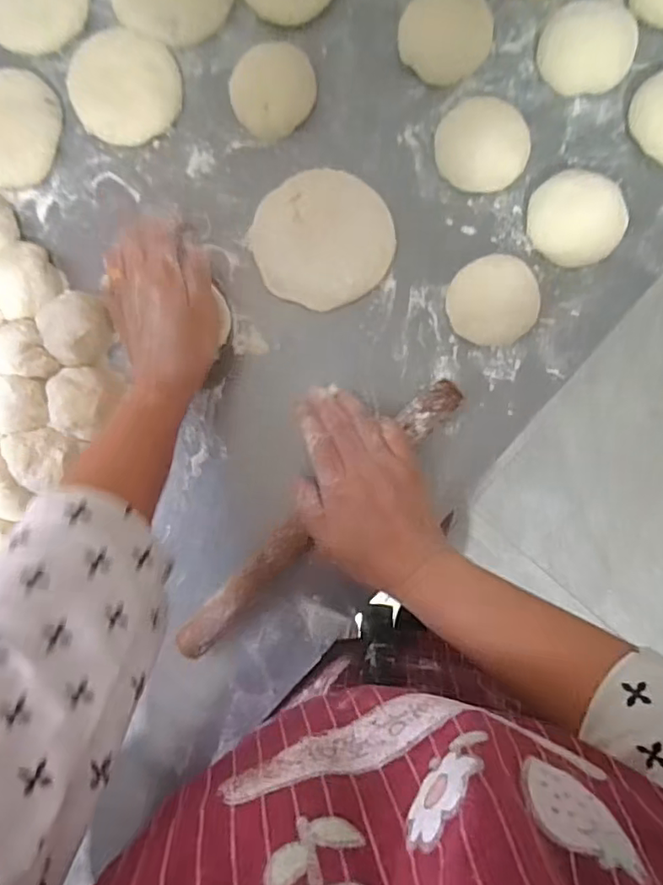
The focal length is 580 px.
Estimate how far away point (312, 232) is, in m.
0.454
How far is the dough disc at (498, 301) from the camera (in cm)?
44.3
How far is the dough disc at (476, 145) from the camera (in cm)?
43.7
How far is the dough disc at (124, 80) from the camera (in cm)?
46.4
